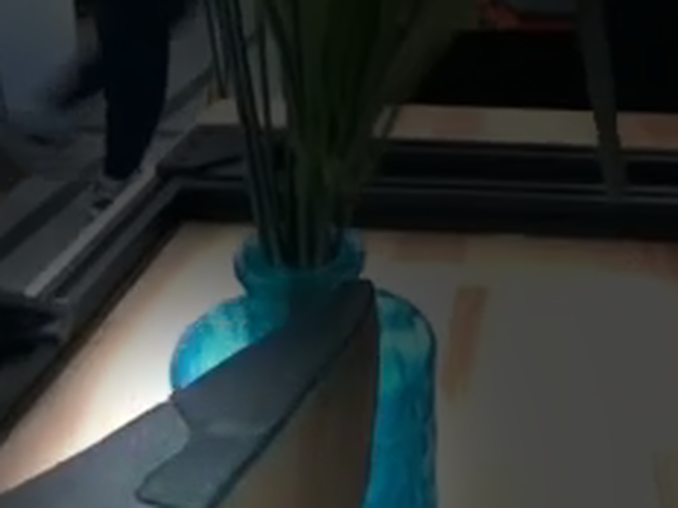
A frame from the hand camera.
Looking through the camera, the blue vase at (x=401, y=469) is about nine inches away.
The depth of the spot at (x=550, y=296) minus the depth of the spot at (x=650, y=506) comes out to four inches.
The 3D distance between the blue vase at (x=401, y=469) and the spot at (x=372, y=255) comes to nine inches.
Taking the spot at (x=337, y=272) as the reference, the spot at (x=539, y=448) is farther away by four inches.
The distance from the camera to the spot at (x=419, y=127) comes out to twenty-two inches.
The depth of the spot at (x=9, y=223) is ninety-five inches.
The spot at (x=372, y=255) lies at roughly seventeen inches from the camera.
